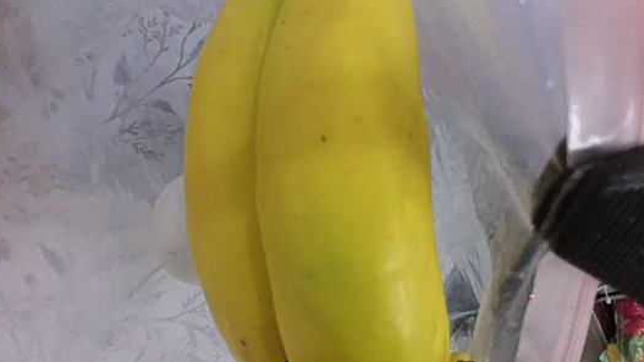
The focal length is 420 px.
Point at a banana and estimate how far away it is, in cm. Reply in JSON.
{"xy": [346, 213], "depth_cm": 6.4}
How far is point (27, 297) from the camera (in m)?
0.200
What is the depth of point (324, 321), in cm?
6.7
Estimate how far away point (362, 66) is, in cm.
6.6
